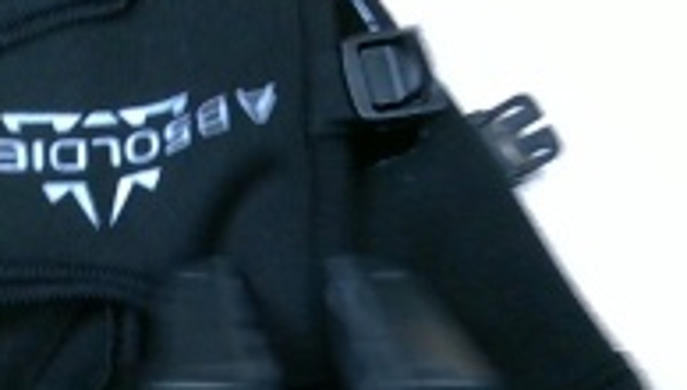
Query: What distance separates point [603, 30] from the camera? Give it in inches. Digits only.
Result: 5.2
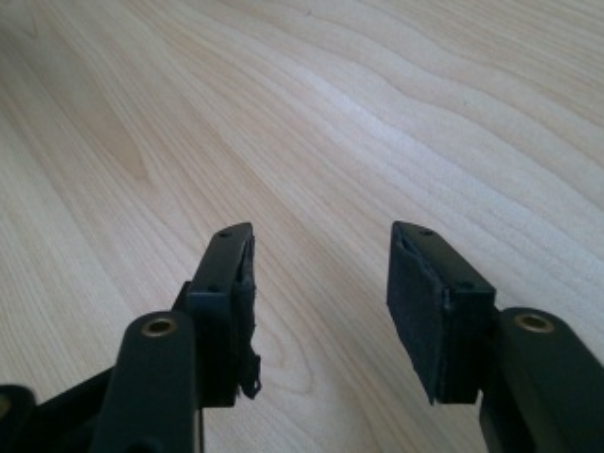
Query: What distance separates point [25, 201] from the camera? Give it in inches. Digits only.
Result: 7.9
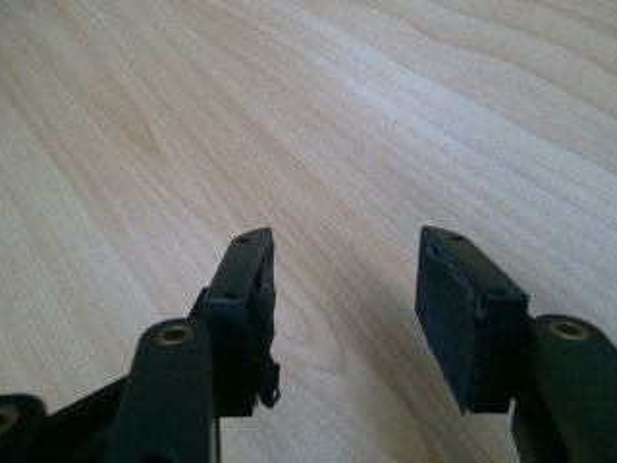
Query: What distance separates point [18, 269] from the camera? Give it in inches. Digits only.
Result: 7.1
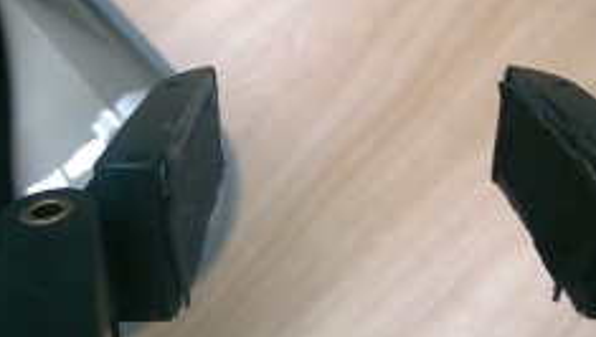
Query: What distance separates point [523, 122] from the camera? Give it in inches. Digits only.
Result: 3.7
